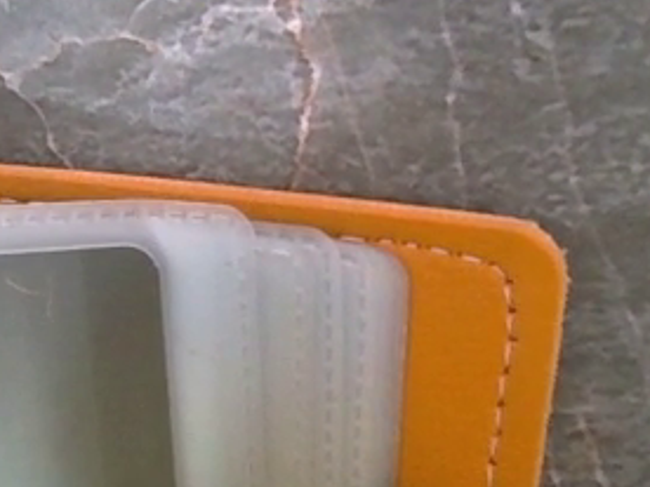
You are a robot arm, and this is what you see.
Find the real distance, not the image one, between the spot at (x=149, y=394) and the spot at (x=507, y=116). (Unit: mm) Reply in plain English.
distance from the spot at (x=149, y=394) to the spot at (x=507, y=116) is roughly 40mm
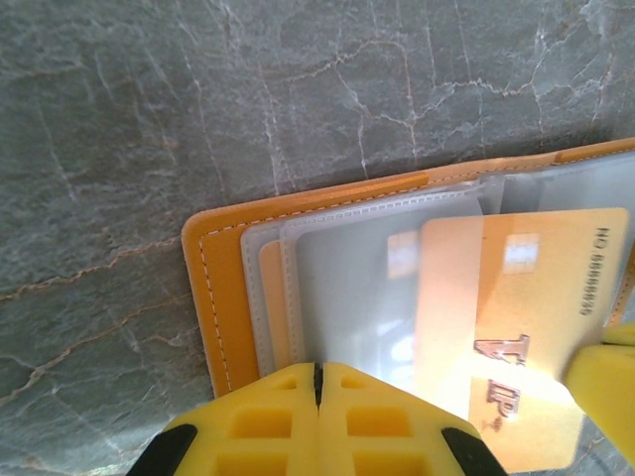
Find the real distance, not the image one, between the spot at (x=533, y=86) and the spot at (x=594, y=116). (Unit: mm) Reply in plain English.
distance from the spot at (x=533, y=86) to the spot at (x=594, y=116) is roughly 33mm
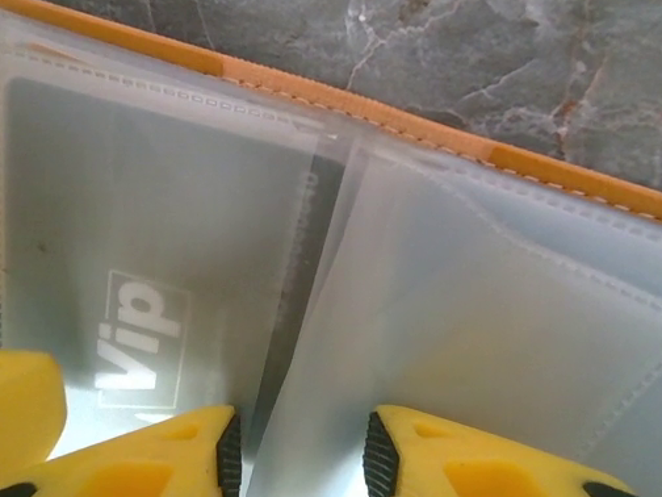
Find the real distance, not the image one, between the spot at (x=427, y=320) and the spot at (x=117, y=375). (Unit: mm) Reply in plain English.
distance from the spot at (x=427, y=320) to the spot at (x=117, y=375) is roughly 58mm
